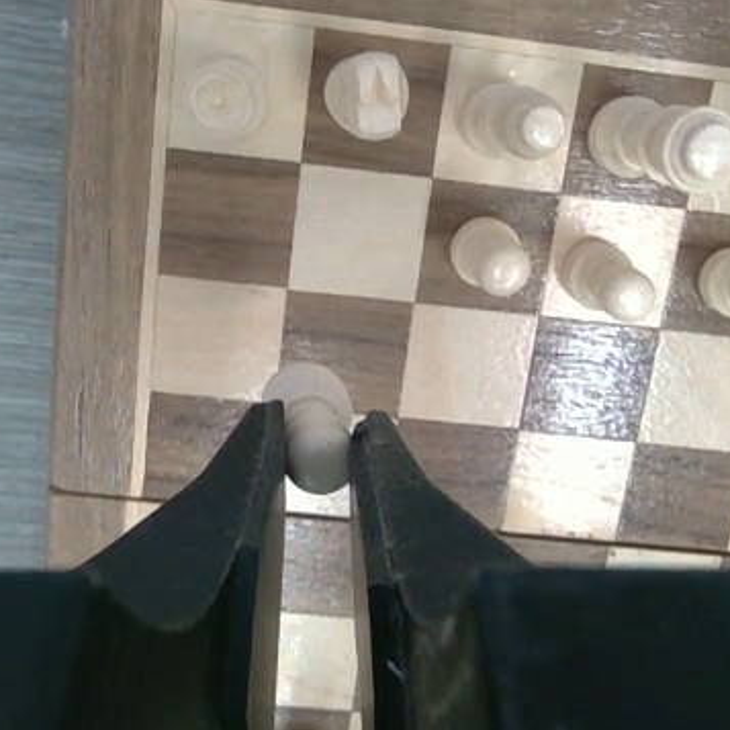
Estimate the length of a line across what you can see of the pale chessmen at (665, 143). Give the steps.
Real size: about 1.4 cm
Edges: (656, 180), (675, 107)
Size in the image = sqrt((675 - 656)^2 + (180 - 107)^2) = 75 px
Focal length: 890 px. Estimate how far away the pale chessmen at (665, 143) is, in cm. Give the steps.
Depth = focal length * real size / size in the image = 890 * 1.4 / 75 = 16.6 cm
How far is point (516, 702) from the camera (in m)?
0.034
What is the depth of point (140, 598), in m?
0.072
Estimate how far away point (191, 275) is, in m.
0.210
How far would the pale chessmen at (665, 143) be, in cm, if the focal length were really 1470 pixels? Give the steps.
Depth = focal length * real size / size in the image = 1470 * 1.4 / 75 = 27.4 cm
